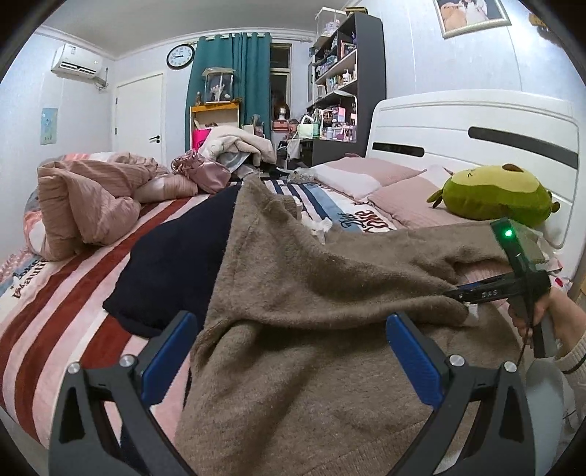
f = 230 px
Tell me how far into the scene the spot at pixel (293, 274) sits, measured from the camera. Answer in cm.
The camera is 25.8 cm from the spot at pixel (293, 274).
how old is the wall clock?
Can't tell the clock's age from a photo.
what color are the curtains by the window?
They're teal.
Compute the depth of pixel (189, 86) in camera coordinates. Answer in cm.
The depth is 214.8 cm.
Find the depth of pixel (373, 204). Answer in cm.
That's 84.4 cm.
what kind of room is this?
It's a bedroom, with a bed taking up most of the view.
